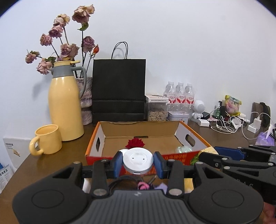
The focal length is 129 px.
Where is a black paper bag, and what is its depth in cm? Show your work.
Location: (118, 89)
Endpoints: (91, 91), (145, 91)
Size in pixels = 145 - 91 = 54 px
Physical size: about 25.1 cm
Depth = focal length * physical size / size in pixels = 129 * 25.1 / 54 = 60.0 cm
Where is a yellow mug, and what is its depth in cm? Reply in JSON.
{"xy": [46, 139], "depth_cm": 33.7}
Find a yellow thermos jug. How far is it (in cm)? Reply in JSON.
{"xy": [64, 101], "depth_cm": 40.5}
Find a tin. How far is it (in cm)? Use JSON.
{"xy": [177, 116], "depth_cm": 63.4}
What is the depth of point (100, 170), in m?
0.09
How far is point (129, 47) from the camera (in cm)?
60.3
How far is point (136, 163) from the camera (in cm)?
13.9
